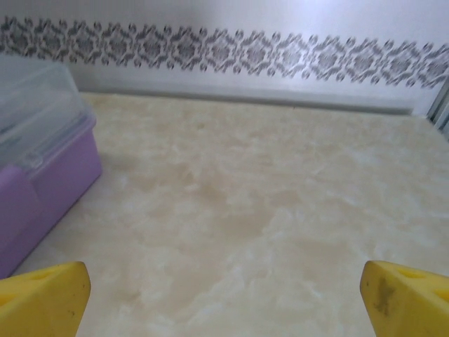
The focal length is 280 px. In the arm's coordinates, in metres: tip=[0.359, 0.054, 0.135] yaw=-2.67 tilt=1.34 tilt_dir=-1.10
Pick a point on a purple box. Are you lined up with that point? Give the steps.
Purple box: at (42, 175)
Going straight down, the gripper lands: below the image
Gap right in the image ≈ -0.149 m
Gap up in the image ≈ 0.124 m
Image right, in the arm's axes = (cos(yaw), sin(yaw)) = (cos(-2.67), sin(-2.67)) = (-0.891, -0.454)
Image up, in the arm's axes = (-sin(yaw), cos(yaw)) = (0.454, -0.891)
Move = gap right · image right + gap up · image up = -0.149 · (-0.891, -0.454) + 0.124 · (0.454, -0.891) = (0.189, -0.043) m
New position = tip + move = (0.359, 0.054) + (0.189, -0.043) = (0.548, 0.011) m
Distance to move = √(0.189² + (-0.043)²) = 0.194 m
Lined up (within 0.02 m)? 0.194 ≥ 0.02, so no
